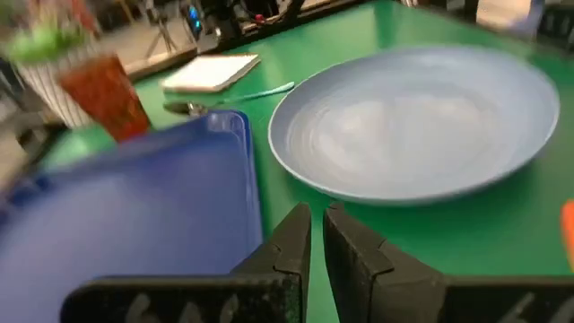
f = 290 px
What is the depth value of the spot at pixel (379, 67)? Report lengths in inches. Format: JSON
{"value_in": 15.5}
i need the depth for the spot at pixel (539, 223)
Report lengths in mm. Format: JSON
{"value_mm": 204}
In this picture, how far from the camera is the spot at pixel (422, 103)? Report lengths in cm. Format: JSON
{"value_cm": 32.4}
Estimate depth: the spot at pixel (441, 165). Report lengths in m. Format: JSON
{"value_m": 0.257}
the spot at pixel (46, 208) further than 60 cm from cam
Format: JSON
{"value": false}
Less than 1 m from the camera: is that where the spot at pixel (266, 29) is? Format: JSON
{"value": true}
